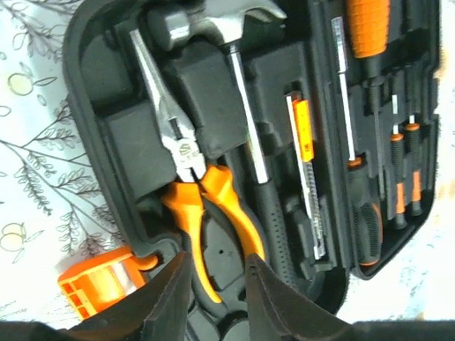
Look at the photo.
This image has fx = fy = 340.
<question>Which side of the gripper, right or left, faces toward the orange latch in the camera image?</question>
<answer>Left.</answer>
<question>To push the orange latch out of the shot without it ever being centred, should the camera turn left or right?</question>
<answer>Right.</answer>
